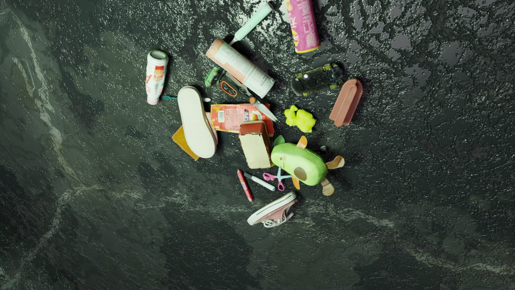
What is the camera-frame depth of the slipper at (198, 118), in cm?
130.5
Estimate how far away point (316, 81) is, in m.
1.05
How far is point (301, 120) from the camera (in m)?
1.15
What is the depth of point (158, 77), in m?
1.25
